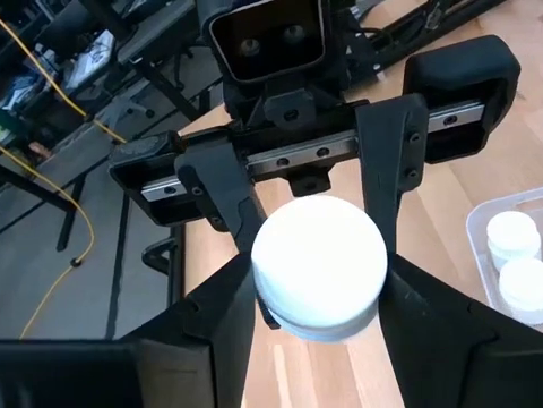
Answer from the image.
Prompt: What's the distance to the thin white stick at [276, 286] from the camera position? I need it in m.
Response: No thin white stick in view

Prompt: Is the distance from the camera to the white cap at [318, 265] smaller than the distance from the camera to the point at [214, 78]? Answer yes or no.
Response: Yes

